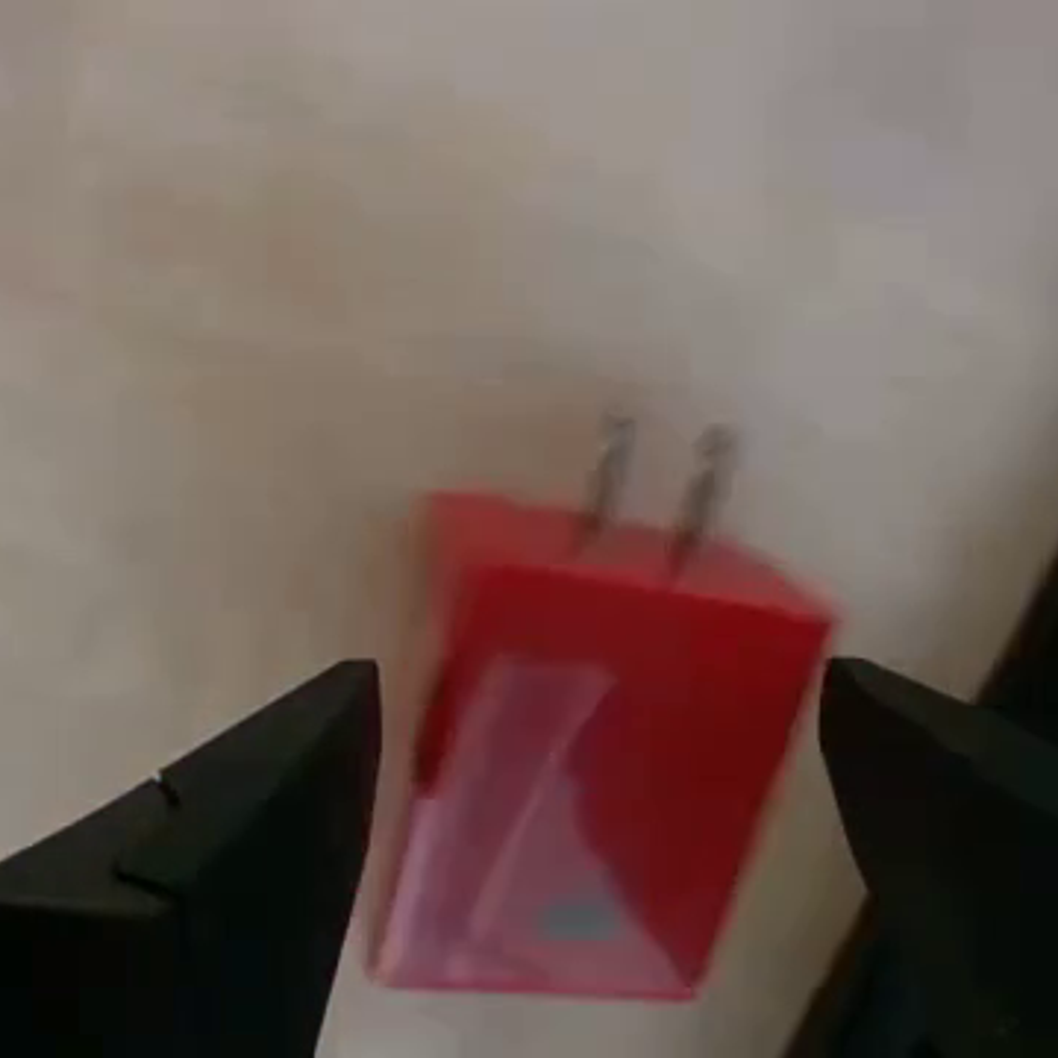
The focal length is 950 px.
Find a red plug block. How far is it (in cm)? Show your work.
Location: (636, 645)
Edges: (434, 700), (787, 741)
Size in pixels = √((787 − 434)² + (741 − 700)²) = 355 px
True size ≈ 4.2 cm
Depth = focal length × true size ÷ size in pixels = 950 × 4.2 ÷ 355 = 11.2 cm
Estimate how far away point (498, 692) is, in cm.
10.5
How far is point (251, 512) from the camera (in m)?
0.122
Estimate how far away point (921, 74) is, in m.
0.117
